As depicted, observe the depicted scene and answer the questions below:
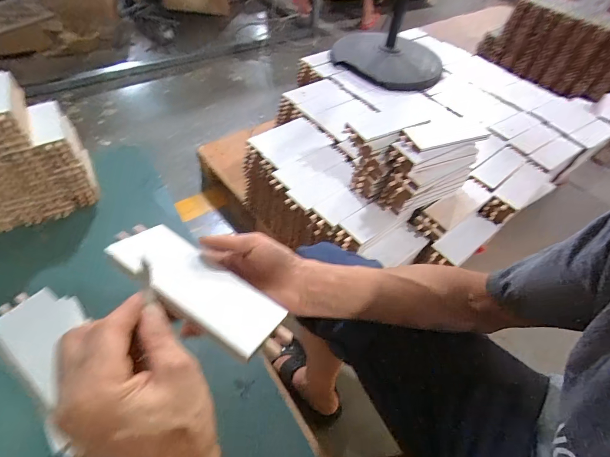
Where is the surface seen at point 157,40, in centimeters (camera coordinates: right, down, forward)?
(-85.8, -109.6, 197.3)

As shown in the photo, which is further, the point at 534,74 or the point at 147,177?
the point at 534,74

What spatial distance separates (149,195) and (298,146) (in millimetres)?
511

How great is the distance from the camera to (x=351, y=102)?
98.4cm

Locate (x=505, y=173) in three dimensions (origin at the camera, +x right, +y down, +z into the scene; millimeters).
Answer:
(494, -136, 834)

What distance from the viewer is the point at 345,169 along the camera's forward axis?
31.28 inches

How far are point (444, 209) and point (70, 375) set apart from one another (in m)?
0.71

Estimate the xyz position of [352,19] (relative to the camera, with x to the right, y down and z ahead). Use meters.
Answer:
(0.325, -1.439, 2.331)

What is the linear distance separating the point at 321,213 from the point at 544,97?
3.727 ft

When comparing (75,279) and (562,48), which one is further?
(562,48)

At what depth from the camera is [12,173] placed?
0.79 meters

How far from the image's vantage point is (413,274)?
405 millimetres

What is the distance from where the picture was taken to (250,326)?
30.7cm

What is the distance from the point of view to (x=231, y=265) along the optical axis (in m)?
0.36

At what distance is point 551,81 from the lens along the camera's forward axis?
5.265 ft

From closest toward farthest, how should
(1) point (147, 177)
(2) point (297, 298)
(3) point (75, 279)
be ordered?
(2) point (297, 298)
(3) point (75, 279)
(1) point (147, 177)

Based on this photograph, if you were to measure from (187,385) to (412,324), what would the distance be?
27.1 centimetres

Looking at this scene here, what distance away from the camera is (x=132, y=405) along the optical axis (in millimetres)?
190

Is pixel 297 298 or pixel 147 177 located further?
pixel 147 177

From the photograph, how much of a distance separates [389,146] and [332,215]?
0.17 meters

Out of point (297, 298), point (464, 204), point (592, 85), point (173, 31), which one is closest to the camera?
point (297, 298)

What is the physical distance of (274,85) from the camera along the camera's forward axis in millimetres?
1758

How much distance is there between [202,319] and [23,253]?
89.6cm
